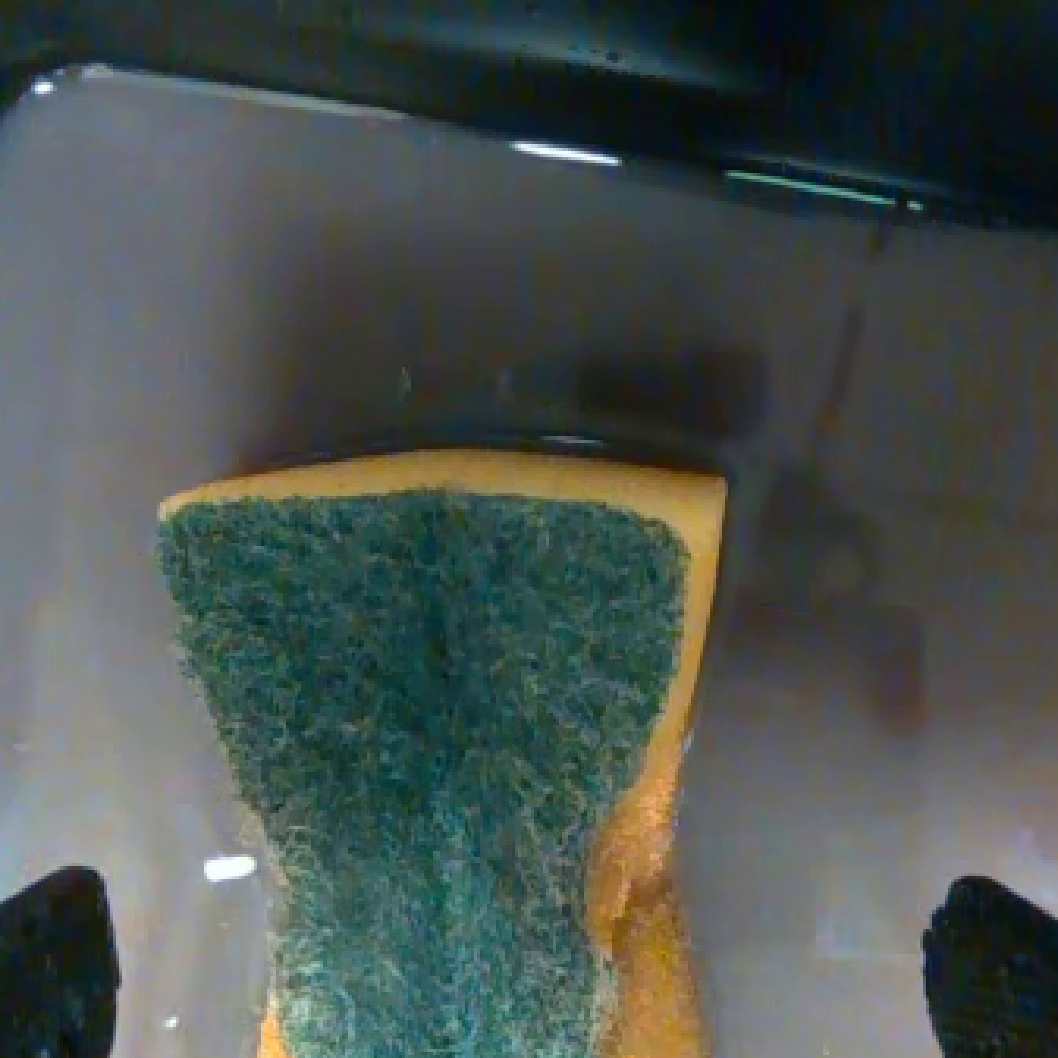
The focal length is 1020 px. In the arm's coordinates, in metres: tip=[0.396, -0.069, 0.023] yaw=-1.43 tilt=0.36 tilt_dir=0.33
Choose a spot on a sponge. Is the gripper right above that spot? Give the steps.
Sponge: at (441, 601)
Spot straight below the gripper: (514, 928)
Offset right in the picture: about -0.007 m
Offset up in the picture: about 0.031 m
Picture right, in the arm's axes = (cos(yaw), sin(yaw)) = (cos(-1.43), sin(-1.43)) = (0.140, -0.990)
Picture up, in the arm's axes = (-sin(yaw), cos(yaw)) = (0.990, 0.140)
Move = offset right * picture right + offset up * picture up = -0.007 * (0.140, -0.990) + 0.031 * (0.990, 0.140) = (0.030, 0.011) m
New position = tip + move = (0.396, -0.069) + (0.030, 0.011) = (0.426, -0.058) m
Length of the move = sqrt(0.030^2 + 0.011^2) = 0.032 m
Lined up (within 0.02 m)? 0.032 >= 0.02, so no
